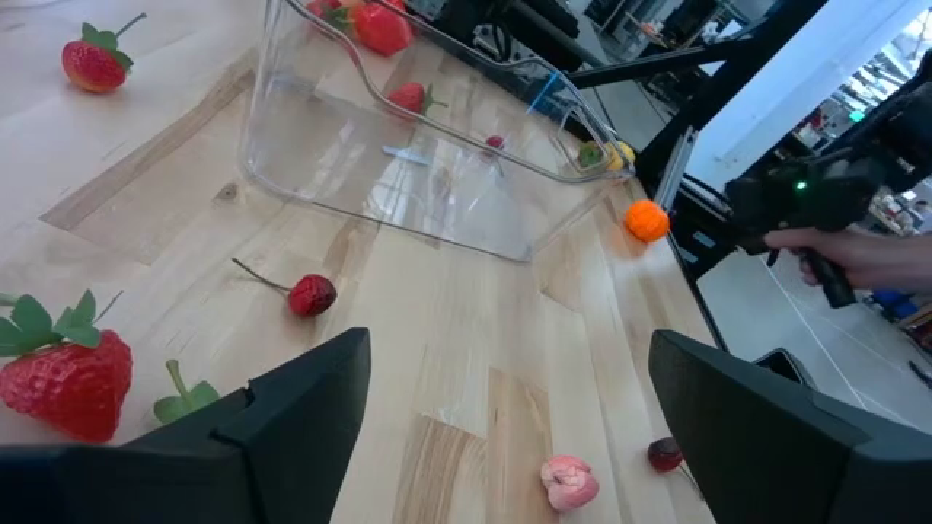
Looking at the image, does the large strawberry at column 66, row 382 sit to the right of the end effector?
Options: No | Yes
No
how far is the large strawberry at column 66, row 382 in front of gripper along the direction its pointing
1.5 cm
